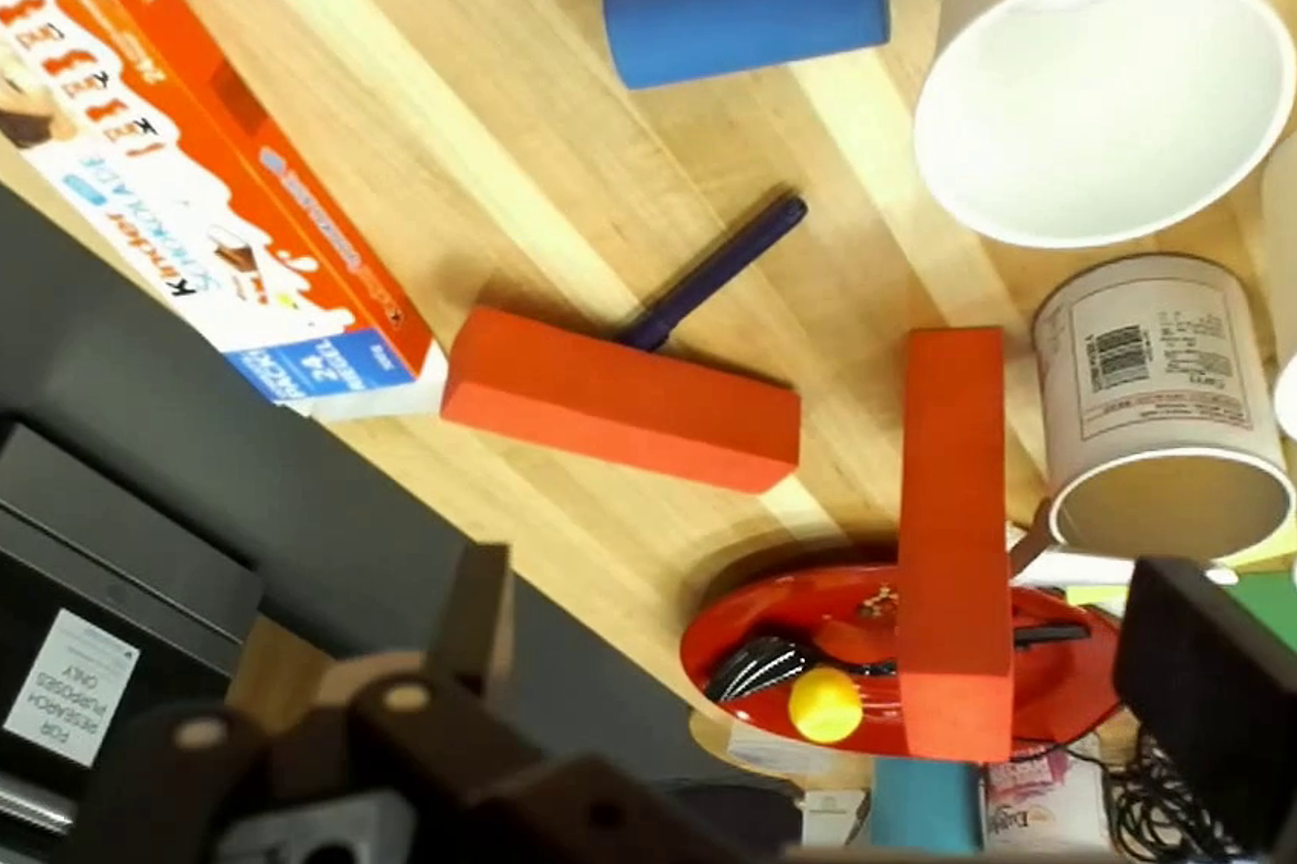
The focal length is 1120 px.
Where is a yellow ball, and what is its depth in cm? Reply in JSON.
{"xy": [823, 706], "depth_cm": 68.3}
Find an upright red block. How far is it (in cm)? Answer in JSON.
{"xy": [959, 529], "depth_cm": 39.1}
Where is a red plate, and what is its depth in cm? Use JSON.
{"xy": [1058, 689], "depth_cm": 65.2}
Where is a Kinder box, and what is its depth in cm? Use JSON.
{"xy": [220, 180], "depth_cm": 39.6}
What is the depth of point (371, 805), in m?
0.108
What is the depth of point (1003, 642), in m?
0.363
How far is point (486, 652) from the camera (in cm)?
12.6
